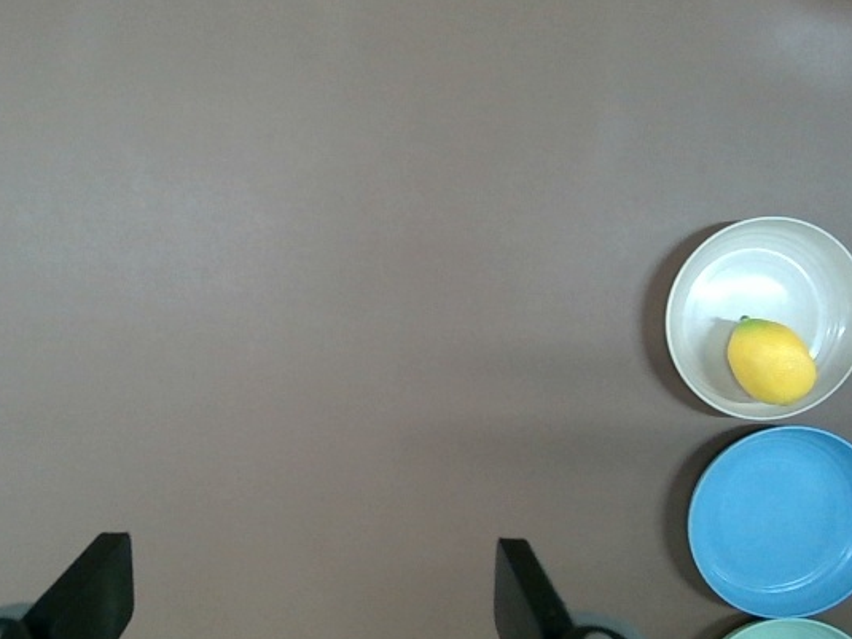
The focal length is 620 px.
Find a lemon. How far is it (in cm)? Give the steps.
Position in the image: (771, 360)
Edge pixels: (738, 324), (801, 398)
Size in the image = sqrt((801 - 738)^2 + (398 - 324)^2) = 97 px
True size ≈ 8.5 cm
Distance = focal length * true size / size in the image = 620 * 8.5 / 97 = 54.3 cm
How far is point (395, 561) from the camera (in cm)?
64.0
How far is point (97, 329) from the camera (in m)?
0.623
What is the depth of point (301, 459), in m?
0.632
